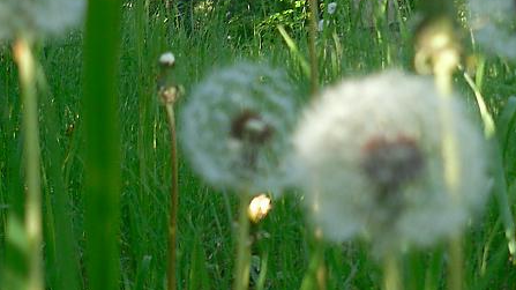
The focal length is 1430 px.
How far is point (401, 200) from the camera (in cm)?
35.9
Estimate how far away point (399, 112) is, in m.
0.36
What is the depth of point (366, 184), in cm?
36.0
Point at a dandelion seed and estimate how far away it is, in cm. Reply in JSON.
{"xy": [390, 163], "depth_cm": 35.8}
